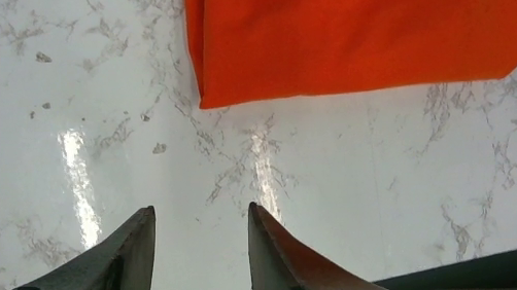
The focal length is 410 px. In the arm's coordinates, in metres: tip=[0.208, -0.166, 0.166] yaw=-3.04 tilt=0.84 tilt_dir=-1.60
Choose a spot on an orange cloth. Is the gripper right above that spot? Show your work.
Orange cloth: at (305, 5)
Where the gripper would land: (173, 179)
Offset right in the picture ≈ 0.089 m
Offset up in the picture ≈ 0.120 m
Picture right, in the arm's axes = (cos(yaw), sin(yaw)) = (cos(-3.04), sin(-3.04)) = (-0.995, -0.101)
Picture up, in the arm's axes = (-sin(yaw), cos(yaw)) = (0.101, -0.995)
Move = offset right × picture right + offset up × picture up = 0.089 × (-0.995, -0.101) + 0.120 × (0.101, -0.995) = (-0.076, -0.128) m
Goal = tip + move = (0.208, -0.166) + (-0.076, -0.128) = (0.132, -0.294) m
Distance to move = √((-0.076)² + (-0.128)²) = 0.149 m
Lined up (within 0.02 m)? 0.149 ≥ 0.02, so no
